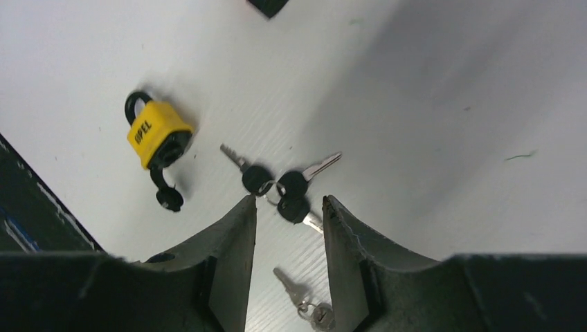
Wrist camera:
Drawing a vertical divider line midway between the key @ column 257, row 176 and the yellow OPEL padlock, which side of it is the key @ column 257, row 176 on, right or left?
right
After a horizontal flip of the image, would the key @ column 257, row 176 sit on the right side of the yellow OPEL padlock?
no
